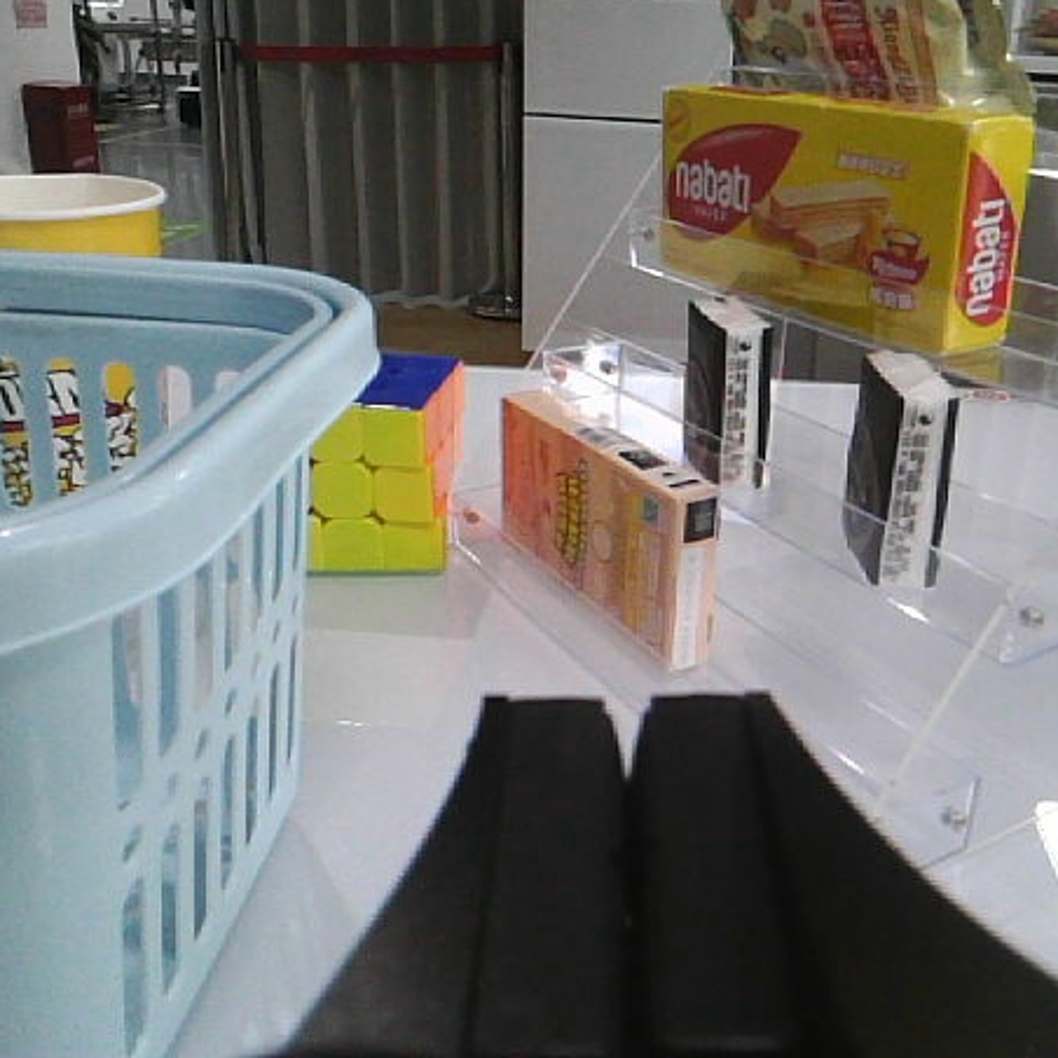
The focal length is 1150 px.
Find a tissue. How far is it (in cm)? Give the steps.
Pixel: (900, 469)
Edges: (886, 582), (911, 357)
Size in pixels = sqrt((911 - 886)^2 + (582 - 357)^2) = 226 px
Real size ≈ 8.3 cm
Distance from the camera = focal length * real size / size in pixels = 1150 * 8.3 / 226 = 42.2 cm
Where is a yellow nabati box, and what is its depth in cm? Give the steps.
Pixel: (836, 181)
Edges: (830, 319), (851, 100)
Size in pixels = sqrt((851 - 830)^2 + (319 - 100)^2) = 220 px
Real size ≈ 9.1 cm
Distance from the camera = focal length * real size / size in pixels = 1150 * 9.1 / 220 = 47.6 cm
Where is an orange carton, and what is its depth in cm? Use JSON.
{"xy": [609, 527], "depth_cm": 51.4}
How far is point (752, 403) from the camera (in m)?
0.499
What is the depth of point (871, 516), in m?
0.419
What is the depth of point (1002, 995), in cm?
7.3
